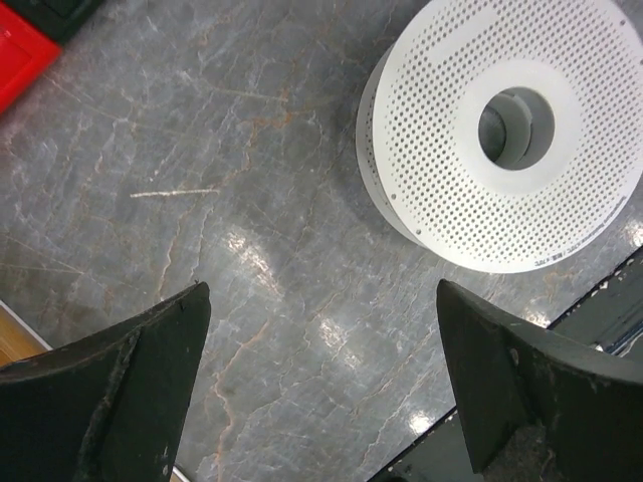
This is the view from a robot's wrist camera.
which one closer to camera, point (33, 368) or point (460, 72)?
Point (33, 368).
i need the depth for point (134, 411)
9 centimetres.
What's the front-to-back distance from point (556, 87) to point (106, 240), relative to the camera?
5 centimetres.
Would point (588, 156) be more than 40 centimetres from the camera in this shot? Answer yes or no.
No.
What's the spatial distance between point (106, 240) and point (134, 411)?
26 centimetres.
